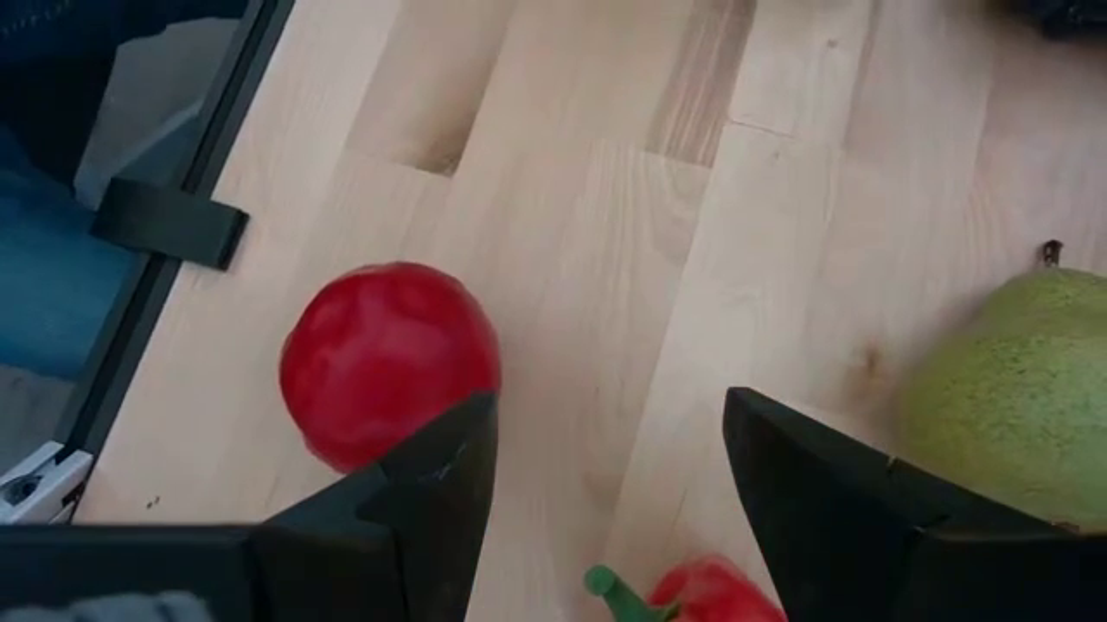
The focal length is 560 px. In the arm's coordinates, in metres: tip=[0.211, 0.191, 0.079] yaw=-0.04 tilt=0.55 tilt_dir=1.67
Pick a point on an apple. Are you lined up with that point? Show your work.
Apple: at (390, 360)
Going straight down, the gripper lands at: (606, 412)
Offset right in the image: about -0.058 m
Offset up in the image: about 0.013 m
Image right, in the arm's axes = (cos(yaw), sin(yaw)) = (cos(-0.04), sin(-0.04)) = (0.999, -0.040)
Image up, in the arm's axes = (-sin(yaw), cos(yaw)) = (0.040, 0.999)
Move = offset right * image right + offset up * image up = -0.058 * (0.999, -0.040) + 0.013 * (0.040, 0.999) = (-0.057, 0.015) m
Goal = tip + move = (0.211, 0.191) + (-0.057, 0.015) = (0.154, 0.206) m
Distance to move = sqrt((-0.057)^2 + 0.015^2) = 0.059 m
Lined up (within 0.02 m)? 0.059 >= 0.02, so no
